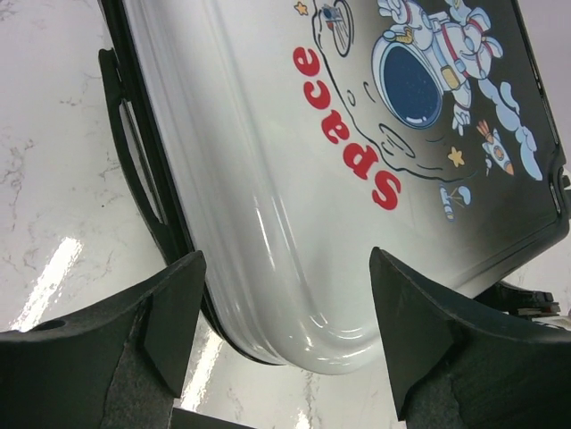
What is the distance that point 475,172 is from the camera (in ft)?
0.976

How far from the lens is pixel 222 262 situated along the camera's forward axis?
0.666ft

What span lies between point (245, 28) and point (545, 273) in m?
0.807

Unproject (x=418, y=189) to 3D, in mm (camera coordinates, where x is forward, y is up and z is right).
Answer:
(262, 20, 96)

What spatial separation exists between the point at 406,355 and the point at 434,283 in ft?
0.075

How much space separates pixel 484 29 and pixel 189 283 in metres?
0.366

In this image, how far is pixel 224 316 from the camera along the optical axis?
209 mm

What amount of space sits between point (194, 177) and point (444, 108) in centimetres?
21.6

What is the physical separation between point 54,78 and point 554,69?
77.4 cm

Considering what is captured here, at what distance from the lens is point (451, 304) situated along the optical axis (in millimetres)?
88

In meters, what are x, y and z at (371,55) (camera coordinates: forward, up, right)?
(0.260, 0.119, 0.061)

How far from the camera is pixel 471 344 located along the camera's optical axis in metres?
0.066

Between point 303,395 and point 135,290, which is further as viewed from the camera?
point 303,395

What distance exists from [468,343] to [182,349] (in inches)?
3.58

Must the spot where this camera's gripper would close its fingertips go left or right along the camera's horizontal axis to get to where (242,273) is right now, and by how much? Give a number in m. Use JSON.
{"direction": "left", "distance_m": 0.026}

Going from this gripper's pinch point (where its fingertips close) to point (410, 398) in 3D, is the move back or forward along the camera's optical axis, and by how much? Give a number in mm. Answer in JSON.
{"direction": "back", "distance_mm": 49}

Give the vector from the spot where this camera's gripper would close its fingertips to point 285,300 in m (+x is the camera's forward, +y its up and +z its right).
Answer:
(0.046, -0.029, -0.001)

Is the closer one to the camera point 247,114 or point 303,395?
point 247,114

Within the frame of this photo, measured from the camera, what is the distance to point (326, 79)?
23.6 cm

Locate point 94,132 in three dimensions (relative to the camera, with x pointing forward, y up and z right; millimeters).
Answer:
(375, 90, -212)

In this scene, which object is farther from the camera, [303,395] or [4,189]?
[303,395]

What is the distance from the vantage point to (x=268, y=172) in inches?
7.97

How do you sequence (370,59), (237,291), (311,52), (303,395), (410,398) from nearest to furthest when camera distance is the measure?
(410,398) < (237,291) < (311,52) < (370,59) < (303,395)

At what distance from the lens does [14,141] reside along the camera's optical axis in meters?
0.341

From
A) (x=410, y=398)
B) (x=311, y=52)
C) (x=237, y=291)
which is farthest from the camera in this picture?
(x=311, y=52)

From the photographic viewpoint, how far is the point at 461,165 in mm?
290

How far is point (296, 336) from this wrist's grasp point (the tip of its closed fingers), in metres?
0.068
